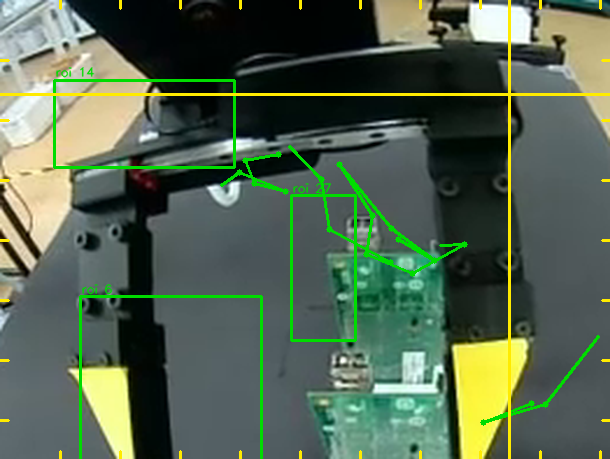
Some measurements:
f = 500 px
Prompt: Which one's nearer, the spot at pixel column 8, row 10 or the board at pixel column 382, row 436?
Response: board at pixel column 382, row 436

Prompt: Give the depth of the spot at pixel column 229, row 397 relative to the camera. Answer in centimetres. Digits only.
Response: 36

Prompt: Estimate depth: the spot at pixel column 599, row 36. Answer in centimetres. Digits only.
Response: 261

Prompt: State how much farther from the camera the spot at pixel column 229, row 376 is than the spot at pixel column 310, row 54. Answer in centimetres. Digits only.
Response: 24

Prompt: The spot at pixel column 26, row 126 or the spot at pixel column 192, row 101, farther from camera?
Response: spot at pixel column 26, row 126

